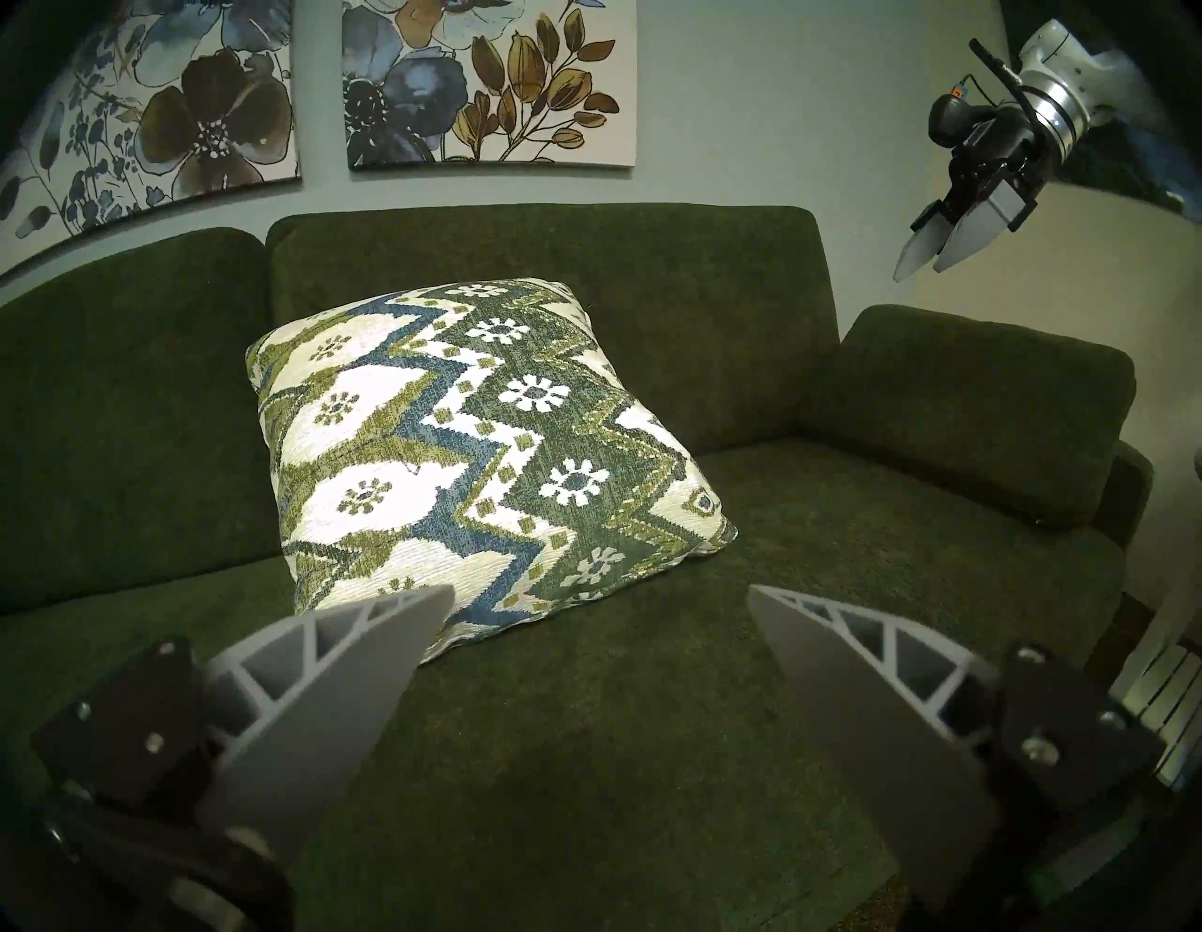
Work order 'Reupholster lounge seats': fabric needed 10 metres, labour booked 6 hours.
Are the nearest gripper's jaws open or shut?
They are open

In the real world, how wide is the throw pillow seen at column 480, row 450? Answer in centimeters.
32.6 cm

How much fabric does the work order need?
The work order needs 10 metres of fabric.

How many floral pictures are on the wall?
Two pictures

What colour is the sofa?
The sofa is dark green.

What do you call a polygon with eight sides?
A polygon with eight sides is called an octagon.

